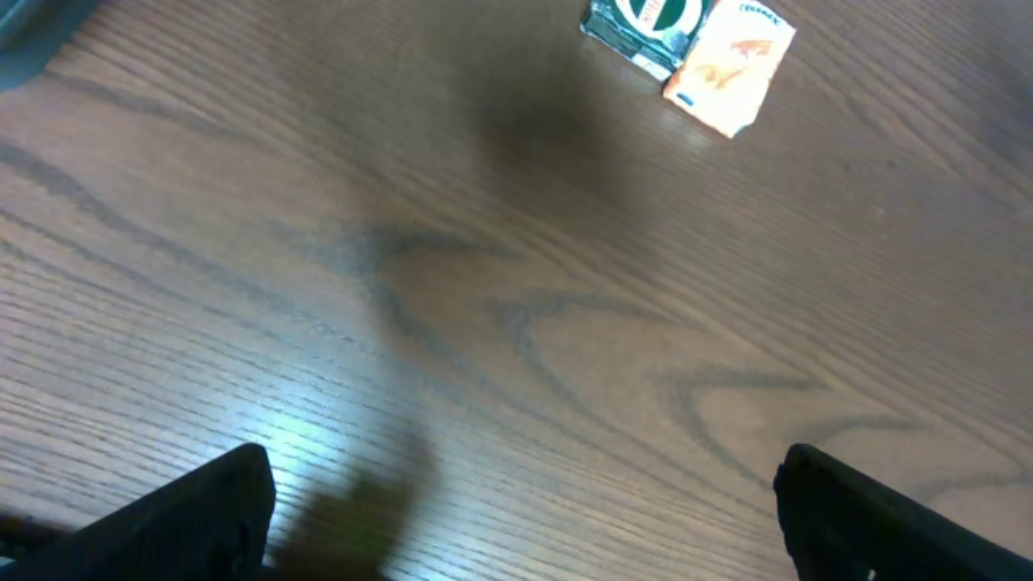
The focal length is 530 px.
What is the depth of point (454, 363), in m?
0.277
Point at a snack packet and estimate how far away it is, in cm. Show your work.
Location: (719, 86)
Endpoints: (696, 42), (768, 84)
Size in the image = sqrt((768 - 696)^2 + (84 - 42)^2) = 83 px
True size: about 5.0 cm
Distance from the camera = focal length * true size / size in the image = 530 * 5.0 / 83 = 31.9 cm
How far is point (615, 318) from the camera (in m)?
0.302
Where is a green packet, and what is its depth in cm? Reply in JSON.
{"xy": [648, 29], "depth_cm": 29.2}
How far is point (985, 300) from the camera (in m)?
0.377
